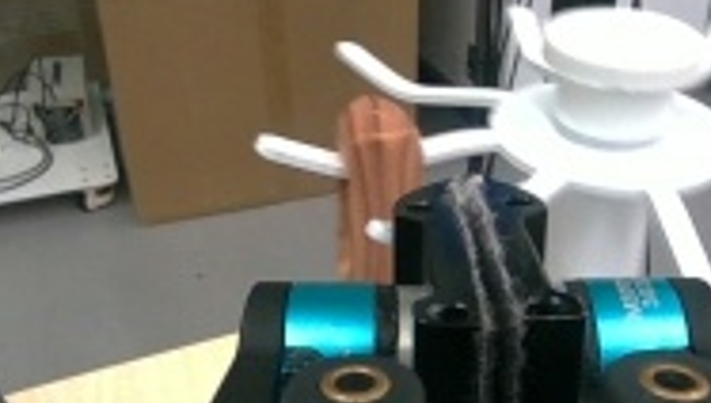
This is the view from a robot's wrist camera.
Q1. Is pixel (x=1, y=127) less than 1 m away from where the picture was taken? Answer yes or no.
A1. no

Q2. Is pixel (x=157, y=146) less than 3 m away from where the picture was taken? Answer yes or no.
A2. yes

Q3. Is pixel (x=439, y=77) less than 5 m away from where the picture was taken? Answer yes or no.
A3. yes

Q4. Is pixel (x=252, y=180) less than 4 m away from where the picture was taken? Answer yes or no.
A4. yes

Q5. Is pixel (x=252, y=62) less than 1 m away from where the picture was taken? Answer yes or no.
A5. no

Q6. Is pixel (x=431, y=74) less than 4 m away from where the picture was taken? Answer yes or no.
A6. yes

